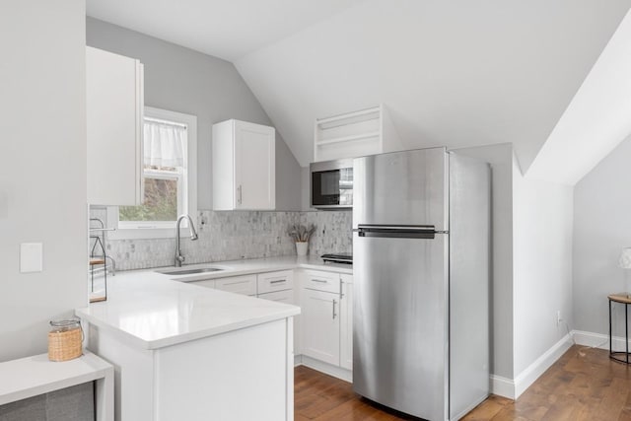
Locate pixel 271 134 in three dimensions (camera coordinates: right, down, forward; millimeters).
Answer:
(-418, -723, 4008)

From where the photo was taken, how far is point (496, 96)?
2.89 meters

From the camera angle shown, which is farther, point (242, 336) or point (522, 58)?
point (522, 58)

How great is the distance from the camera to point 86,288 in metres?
1.85

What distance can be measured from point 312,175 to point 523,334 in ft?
7.01

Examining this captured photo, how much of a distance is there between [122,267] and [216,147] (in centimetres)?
132

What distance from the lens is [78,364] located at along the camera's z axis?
62.3 inches

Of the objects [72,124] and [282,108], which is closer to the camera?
[72,124]

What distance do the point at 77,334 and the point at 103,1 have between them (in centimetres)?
234

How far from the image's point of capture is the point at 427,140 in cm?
351

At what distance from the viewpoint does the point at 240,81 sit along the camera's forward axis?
411 centimetres

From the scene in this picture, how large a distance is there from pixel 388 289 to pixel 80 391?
72.1 inches

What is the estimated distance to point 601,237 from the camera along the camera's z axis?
4.14 m

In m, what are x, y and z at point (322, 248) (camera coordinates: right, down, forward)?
(0.08, 0.40, 4.38)

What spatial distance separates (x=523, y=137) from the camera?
3.03 m

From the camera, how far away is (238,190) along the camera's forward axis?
3.69m

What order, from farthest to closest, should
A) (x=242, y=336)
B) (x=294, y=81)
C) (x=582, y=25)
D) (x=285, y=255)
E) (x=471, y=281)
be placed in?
1. (x=285, y=255)
2. (x=294, y=81)
3. (x=471, y=281)
4. (x=582, y=25)
5. (x=242, y=336)

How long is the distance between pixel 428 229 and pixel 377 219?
1.22 feet

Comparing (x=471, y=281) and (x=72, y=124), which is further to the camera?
(x=471, y=281)

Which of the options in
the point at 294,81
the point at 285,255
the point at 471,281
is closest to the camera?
the point at 471,281

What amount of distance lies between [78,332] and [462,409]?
2329 millimetres

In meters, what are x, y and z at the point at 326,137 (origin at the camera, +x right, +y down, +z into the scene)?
(0.11, -0.68, 3.92)

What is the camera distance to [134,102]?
6.35 feet
